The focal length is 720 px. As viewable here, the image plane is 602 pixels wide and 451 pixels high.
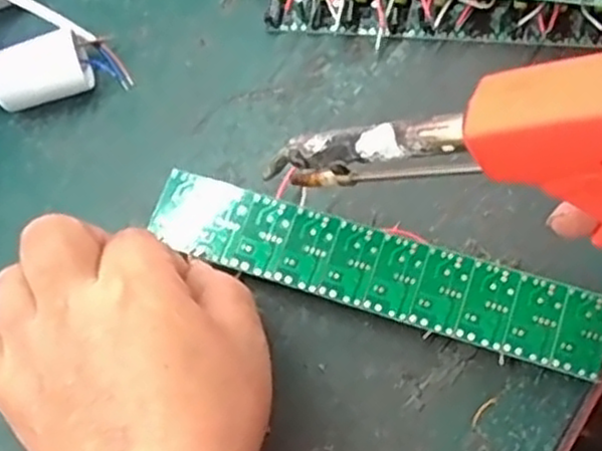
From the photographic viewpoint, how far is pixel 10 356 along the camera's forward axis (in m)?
0.27

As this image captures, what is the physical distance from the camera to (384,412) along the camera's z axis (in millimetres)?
307

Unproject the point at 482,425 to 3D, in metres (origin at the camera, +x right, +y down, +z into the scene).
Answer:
(0.077, 0.085, 0.300)

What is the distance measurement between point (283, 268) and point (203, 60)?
12.9cm

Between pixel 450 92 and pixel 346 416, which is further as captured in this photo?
pixel 450 92

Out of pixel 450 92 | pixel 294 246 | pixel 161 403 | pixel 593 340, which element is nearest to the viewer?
pixel 161 403

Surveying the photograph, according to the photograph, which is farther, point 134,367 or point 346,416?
point 346,416

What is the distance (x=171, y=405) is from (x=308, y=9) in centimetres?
22.3

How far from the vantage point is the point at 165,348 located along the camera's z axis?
247 millimetres

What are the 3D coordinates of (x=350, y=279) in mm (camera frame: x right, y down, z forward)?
(22, 24, 313)

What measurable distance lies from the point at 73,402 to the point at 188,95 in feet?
0.59

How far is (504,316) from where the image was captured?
0.30 metres

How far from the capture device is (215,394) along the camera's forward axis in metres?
0.25

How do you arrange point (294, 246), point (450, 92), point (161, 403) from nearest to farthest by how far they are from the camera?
point (161, 403) < point (294, 246) < point (450, 92)

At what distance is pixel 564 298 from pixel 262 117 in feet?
0.56

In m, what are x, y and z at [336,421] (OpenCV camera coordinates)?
(0.015, 0.084, 0.308)

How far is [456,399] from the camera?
304 millimetres

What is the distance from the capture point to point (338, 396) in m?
0.31

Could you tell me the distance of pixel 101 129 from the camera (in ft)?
1.24

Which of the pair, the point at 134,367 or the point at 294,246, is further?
the point at 294,246

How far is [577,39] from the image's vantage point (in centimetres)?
35.9

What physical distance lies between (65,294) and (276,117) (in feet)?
0.48

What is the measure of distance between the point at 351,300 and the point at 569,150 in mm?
136
